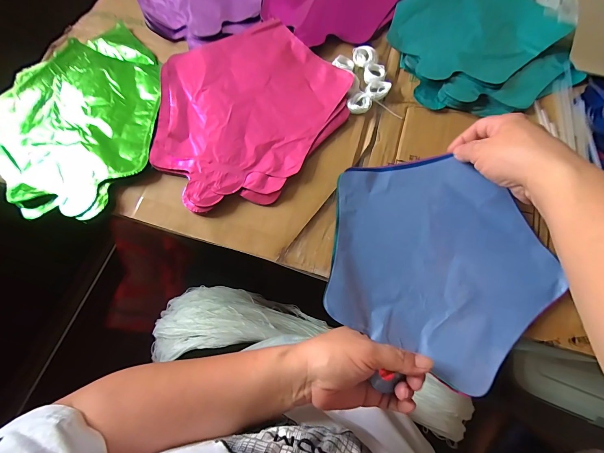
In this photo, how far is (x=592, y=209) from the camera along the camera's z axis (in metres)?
0.202

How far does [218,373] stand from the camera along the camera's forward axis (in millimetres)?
259

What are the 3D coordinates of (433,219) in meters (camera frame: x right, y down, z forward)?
(0.145, -0.008, 0.329)

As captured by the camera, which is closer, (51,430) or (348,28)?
(51,430)

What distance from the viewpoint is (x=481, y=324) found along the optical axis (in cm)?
28.7

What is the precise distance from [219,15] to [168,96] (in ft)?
0.547

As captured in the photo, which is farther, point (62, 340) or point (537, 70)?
point (62, 340)

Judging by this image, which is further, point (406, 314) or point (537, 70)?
point (537, 70)

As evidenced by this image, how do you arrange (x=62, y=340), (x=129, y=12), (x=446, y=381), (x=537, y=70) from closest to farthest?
(x=446, y=381) → (x=537, y=70) → (x=129, y=12) → (x=62, y=340)

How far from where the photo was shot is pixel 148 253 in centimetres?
73.9

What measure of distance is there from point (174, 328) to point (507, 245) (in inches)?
17.88

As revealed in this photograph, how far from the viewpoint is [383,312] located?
0.964ft

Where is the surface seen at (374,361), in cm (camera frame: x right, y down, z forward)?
(6.0, 11.3, 25.0)

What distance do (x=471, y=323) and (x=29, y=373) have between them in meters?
1.290

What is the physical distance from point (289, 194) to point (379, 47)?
26.2 cm

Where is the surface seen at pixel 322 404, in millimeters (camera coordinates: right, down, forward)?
(18, 157, 262)

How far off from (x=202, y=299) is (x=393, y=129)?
0.396 metres

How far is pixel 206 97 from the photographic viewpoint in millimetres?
390

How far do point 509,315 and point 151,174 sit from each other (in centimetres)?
41.4

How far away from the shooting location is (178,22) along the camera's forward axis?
0.450 metres

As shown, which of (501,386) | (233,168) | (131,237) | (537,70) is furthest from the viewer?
(131,237)

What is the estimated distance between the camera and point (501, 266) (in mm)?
304

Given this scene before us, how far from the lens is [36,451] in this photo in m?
0.195
